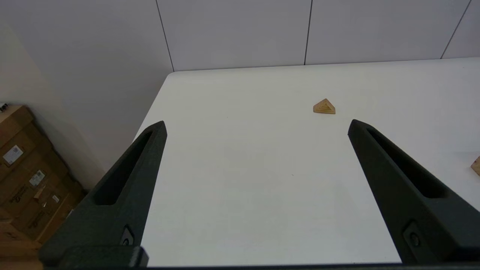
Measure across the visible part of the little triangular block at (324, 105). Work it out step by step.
Physical size ≈ 4.2 cm
Edges: (315, 105), (334, 106)
Size in the image = √((334 - 315)² + (106 - 105)²) = 19 px
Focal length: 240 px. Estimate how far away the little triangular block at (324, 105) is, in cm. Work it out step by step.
Distance from the camera = focal length · physical size / size in the image = 240 · 4.2 / 19 = 53.1 cm
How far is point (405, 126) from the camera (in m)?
0.498
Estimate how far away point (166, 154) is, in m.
0.460
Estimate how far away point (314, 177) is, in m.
0.407
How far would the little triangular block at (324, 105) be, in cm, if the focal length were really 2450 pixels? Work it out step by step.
Distance from the camera = focal length · physical size / size in the image = 2450 · 4.2 / 19 = 541.6 cm
